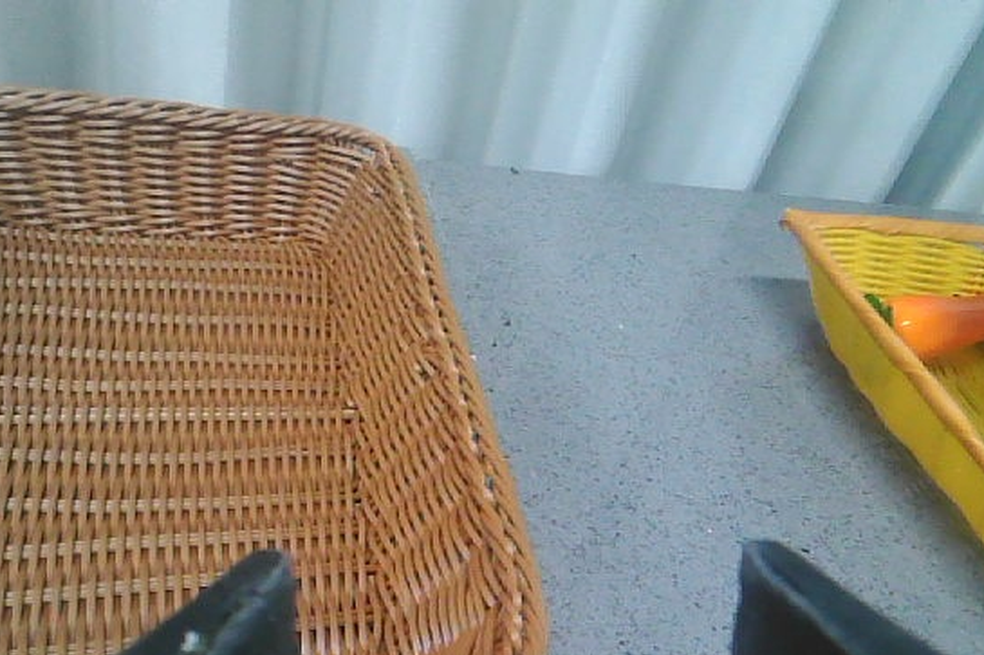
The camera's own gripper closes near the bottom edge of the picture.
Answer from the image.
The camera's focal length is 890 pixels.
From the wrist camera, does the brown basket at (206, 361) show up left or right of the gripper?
left
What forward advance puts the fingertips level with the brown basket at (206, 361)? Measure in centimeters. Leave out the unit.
26.9
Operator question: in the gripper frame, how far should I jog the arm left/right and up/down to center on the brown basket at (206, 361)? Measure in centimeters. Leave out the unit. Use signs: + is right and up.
(-12.8, -4.8)
